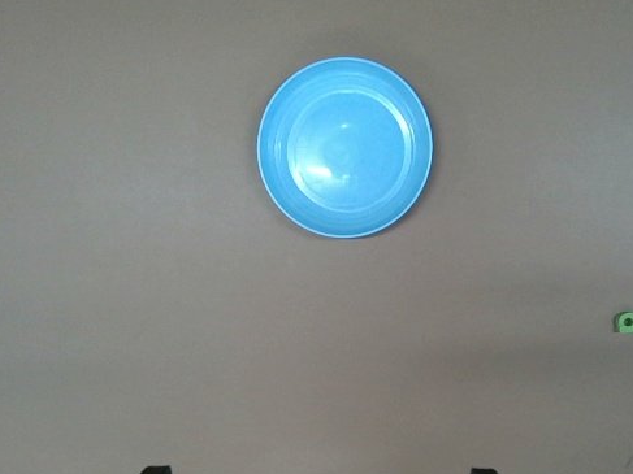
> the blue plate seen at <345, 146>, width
roughly 20.1 centimeters
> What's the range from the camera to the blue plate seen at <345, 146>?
roughly 58.7 centimeters
